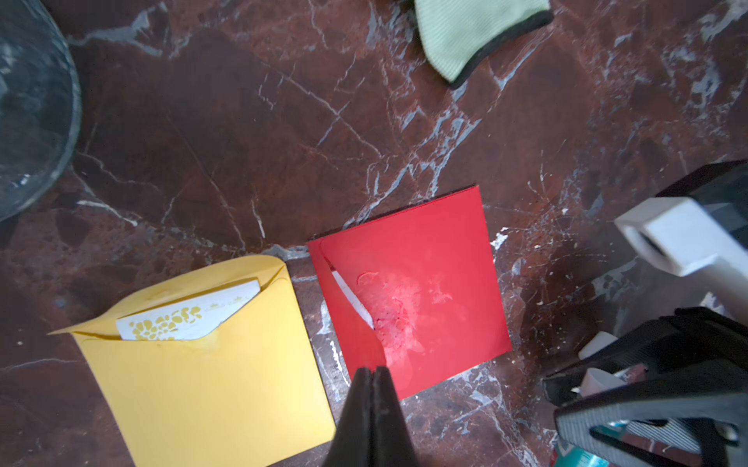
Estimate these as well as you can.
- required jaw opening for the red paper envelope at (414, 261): 10.8 centimetres
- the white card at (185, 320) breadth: 2.1 centimetres
